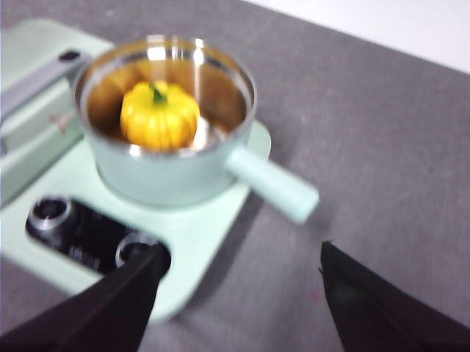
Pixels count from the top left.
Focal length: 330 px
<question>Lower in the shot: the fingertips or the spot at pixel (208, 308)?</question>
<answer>The spot at pixel (208, 308)</answer>
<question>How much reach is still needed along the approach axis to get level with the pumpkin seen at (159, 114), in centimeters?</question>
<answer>21.9 cm</answer>
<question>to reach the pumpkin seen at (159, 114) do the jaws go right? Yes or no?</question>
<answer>No</answer>
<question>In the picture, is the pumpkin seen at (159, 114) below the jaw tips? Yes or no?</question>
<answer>No</answer>
